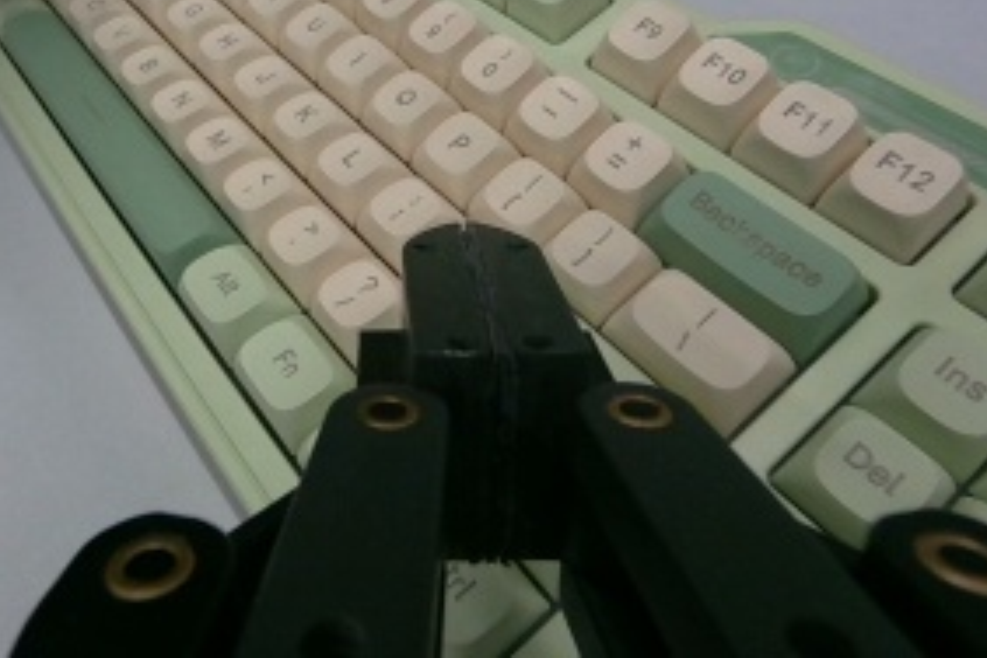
What does the green Backspace key at (757, 260) measure across in cm?
1.8 cm.
The green Backspace key at (757, 260) length in cm?
3.6 cm.
Report the depth value at the green Backspace key at (757, 260). Report lengths in cm.
12.9 cm.
